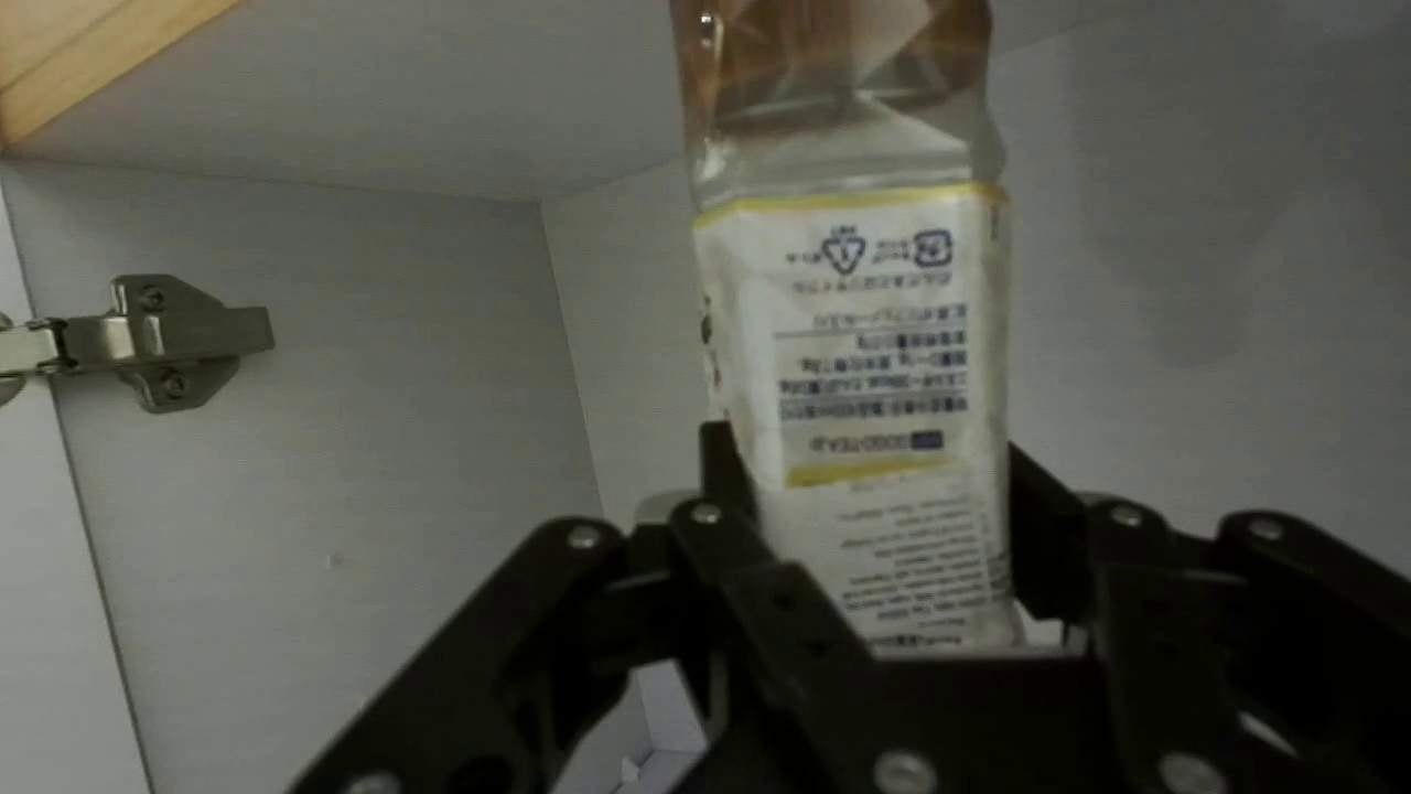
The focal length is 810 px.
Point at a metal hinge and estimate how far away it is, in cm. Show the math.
Pixel: (187, 338)
Endpoints: (137, 275), (137, 394)
Apparent size = 394 - 275 = 119 px
Real size ≈ 4.3 cm
Distance = focal length × real size / apparent size = 810 × 4.3 / 119 = 29.3 cm
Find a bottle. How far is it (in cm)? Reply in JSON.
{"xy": [860, 330], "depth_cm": 13.4}
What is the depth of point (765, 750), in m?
0.083
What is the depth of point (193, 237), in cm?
30.9
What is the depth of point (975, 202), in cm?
13.3
